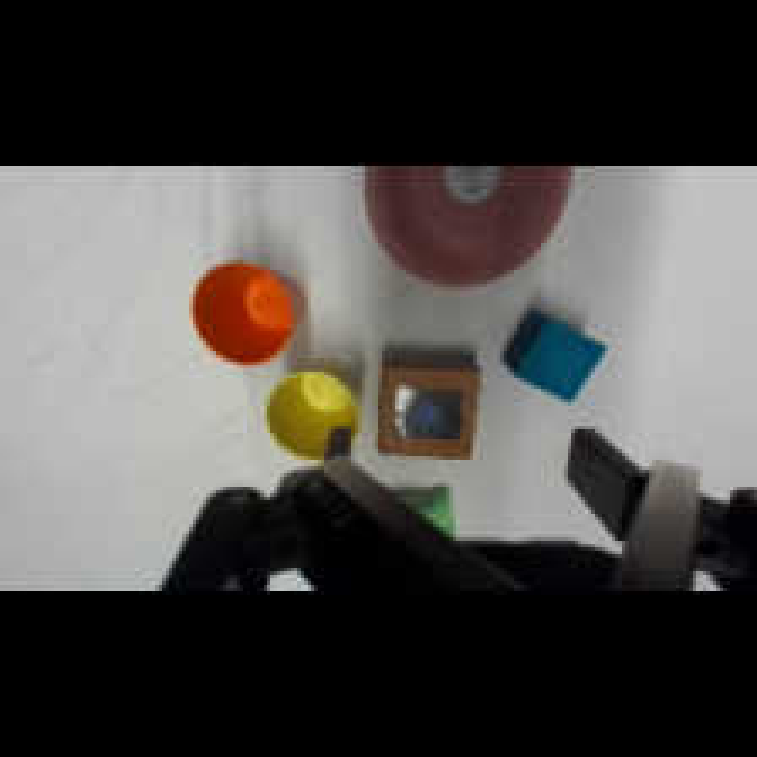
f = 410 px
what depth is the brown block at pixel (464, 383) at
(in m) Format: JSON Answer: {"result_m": 0.362}
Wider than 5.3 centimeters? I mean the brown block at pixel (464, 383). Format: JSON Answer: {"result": true}
